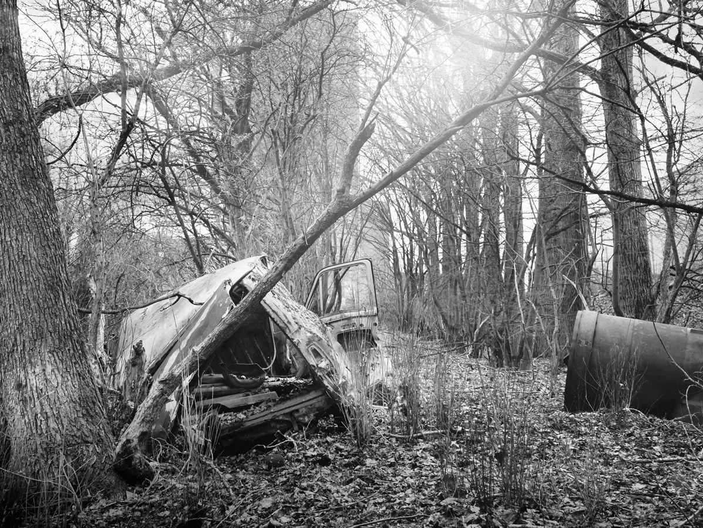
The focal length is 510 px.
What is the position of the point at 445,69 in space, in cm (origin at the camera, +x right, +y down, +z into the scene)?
(148, -307, 809)

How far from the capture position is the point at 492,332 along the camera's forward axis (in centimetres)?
749

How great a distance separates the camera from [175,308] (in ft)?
17.8

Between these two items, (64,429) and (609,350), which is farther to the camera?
(609,350)

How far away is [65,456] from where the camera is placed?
10.9 feet

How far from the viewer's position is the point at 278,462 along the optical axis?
404cm

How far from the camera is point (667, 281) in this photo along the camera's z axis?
570 centimetres

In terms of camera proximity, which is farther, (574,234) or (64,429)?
(574,234)

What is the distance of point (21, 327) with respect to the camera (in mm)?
3547

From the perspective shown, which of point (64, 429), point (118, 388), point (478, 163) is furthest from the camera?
point (478, 163)

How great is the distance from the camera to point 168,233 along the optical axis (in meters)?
9.35

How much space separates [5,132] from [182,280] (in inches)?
238

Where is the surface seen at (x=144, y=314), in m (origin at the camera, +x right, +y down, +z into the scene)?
(-2.66, 0.64, 6.36)

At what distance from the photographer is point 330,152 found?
1073 cm

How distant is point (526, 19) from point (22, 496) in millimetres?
6986

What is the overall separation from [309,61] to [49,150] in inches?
170

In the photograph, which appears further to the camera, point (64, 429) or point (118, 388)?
point (118, 388)

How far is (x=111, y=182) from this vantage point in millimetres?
6945

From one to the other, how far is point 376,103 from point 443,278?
3.47m

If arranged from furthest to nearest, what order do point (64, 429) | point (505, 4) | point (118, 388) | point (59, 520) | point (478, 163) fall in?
point (478, 163), point (505, 4), point (118, 388), point (64, 429), point (59, 520)

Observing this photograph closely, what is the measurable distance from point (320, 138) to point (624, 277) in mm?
6047

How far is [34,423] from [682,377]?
5329 mm

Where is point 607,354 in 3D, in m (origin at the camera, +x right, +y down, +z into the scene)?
(2.38, 0.85, 4.87)
